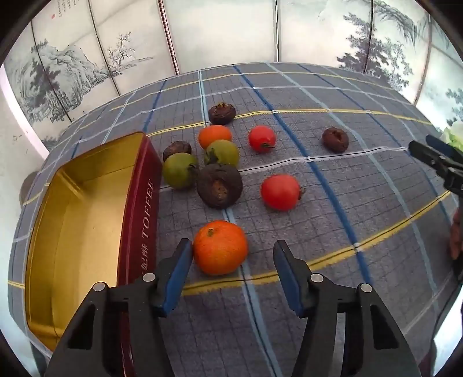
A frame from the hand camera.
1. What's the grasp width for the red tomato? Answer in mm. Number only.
35
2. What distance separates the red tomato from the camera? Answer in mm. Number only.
137
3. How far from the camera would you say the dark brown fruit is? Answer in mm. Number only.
146
